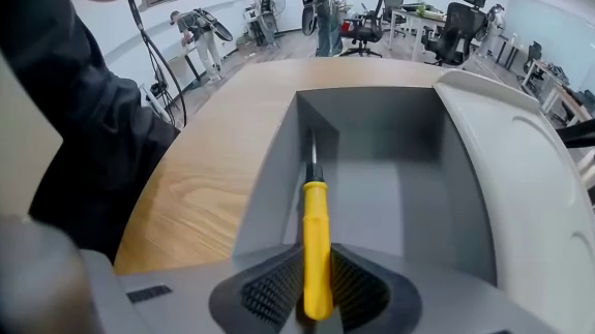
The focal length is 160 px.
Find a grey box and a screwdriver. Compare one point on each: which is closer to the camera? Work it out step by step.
Grey box: at (397, 157), depth ≈ 14.1 cm
Screwdriver: at (315, 230), depth ≈ 10.8 cm
Compare the depths: 10.8 < 14.1
Closer to the camera: screwdriver
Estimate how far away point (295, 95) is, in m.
0.132
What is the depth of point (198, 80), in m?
2.310
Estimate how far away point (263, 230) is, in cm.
10.7
